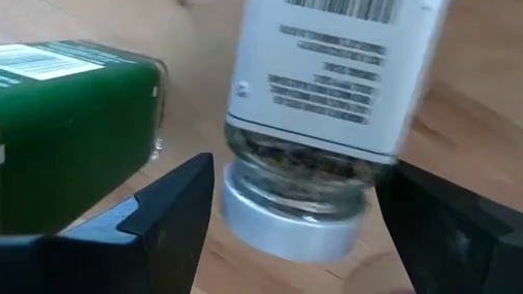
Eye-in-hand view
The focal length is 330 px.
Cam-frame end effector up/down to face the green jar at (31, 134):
up
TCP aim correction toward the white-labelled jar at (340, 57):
0.007 meters right, then 0.040 meters up
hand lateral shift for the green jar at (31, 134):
0.060 meters left
